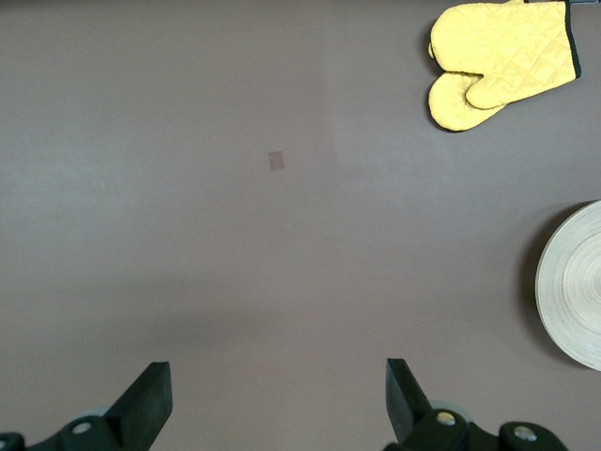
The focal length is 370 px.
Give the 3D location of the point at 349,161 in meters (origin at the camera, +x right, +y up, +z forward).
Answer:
(0.078, 0.115, 0.612)

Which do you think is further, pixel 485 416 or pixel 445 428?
pixel 485 416

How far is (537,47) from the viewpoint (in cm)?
58.2

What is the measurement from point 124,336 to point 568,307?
758 millimetres

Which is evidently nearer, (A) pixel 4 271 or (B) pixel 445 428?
(B) pixel 445 428

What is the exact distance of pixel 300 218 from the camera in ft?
2.020

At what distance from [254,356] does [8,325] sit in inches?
16.77

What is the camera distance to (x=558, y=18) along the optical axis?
0.579 m

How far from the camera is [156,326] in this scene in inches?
24.56

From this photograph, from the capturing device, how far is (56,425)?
63.1cm

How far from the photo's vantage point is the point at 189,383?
24.81 inches

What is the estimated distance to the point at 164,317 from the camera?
2.044ft

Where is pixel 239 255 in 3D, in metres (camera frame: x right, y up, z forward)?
(-0.108, -0.043, 0.618)

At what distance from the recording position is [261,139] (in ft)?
1.995

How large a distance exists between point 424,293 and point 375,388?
0.188 m

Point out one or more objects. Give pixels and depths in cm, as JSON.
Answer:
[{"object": "yellow oven mitt", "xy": [499, 60], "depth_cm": 58.0}]

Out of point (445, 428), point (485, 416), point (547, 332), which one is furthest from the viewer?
point (485, 416)

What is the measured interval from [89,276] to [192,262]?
7.07 inches
